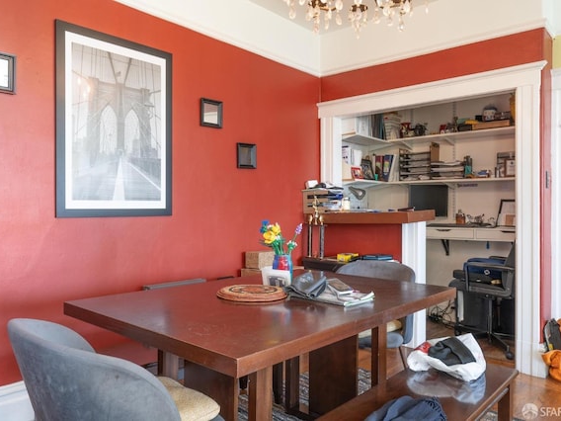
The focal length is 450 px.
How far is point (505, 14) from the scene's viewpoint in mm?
3284

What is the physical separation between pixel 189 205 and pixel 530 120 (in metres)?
2.48

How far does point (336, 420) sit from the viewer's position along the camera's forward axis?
1.47 metres

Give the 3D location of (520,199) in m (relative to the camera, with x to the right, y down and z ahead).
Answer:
(1.71, -0.08, 3.22)

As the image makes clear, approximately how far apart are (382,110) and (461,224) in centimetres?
169

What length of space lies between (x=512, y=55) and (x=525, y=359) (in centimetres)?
218

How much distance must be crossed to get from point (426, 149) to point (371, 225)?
1.74 meters

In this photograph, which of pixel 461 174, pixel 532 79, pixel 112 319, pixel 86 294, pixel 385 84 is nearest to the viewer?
pixel 112 319

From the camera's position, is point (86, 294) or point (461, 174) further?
point (461, 174)

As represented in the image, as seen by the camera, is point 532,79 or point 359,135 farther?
point 359,135

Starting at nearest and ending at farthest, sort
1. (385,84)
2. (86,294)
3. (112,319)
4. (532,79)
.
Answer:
(112,319) → (86,294) → (532,79) → (385,84)

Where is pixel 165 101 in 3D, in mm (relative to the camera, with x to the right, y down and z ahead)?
(-762, -722, 2944)

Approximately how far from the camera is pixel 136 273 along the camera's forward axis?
111 inches

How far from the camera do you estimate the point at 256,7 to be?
3614mm

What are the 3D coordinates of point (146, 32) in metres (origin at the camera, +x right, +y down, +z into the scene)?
(-0.86, -1.15, 2.87)

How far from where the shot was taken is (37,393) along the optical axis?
114 centimetres

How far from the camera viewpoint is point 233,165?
343 cm

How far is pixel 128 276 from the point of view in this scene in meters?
2.77

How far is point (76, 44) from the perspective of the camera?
2.51 meters

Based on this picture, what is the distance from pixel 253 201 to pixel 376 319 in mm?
2155

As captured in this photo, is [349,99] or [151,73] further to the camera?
[349,99]

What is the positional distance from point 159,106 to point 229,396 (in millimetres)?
1976

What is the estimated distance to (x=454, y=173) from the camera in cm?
478
